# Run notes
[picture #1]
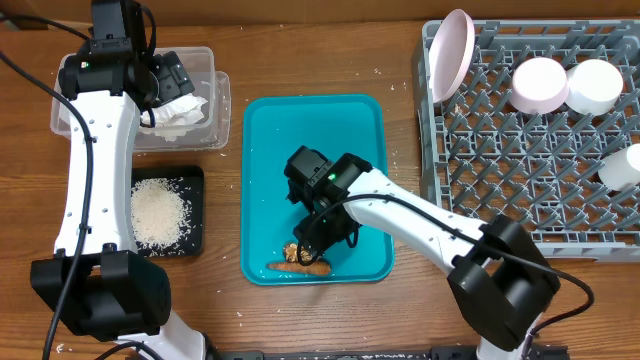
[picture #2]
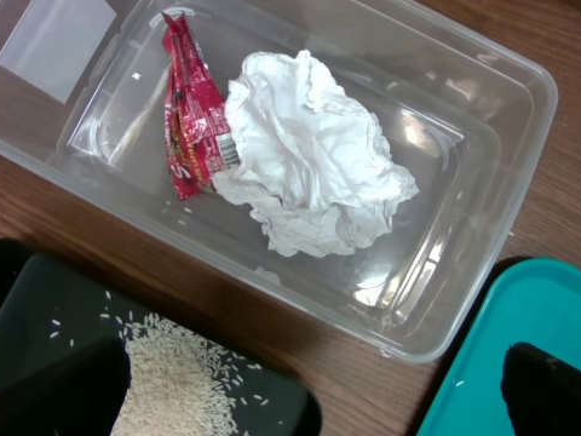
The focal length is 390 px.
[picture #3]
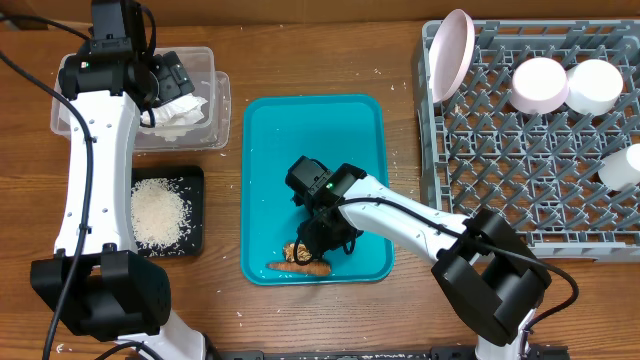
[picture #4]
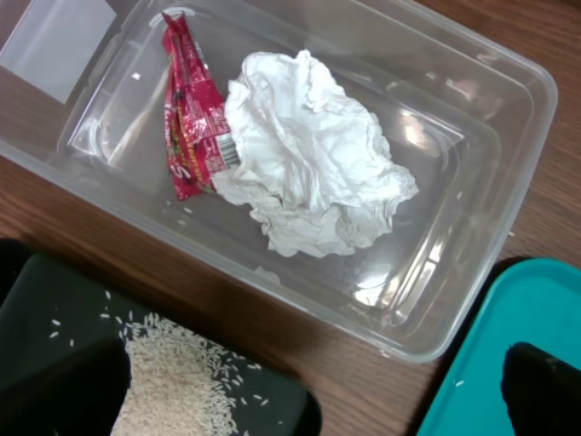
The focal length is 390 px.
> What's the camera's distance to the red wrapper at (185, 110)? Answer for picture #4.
The camera is separated from the red wrapper at (185, 110) by 30.6 centimetres.
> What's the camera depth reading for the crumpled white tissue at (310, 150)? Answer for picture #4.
Relative to the camera, the crumpled white tissue at (310, 150) sits at a depth of 29.2 centimetres.
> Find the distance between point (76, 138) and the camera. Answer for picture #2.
From the lens, point (76, 138) is about 33.3 centimetres away.
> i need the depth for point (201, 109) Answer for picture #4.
The range from the camera to point (201, 109) is 30.7 centimetres.
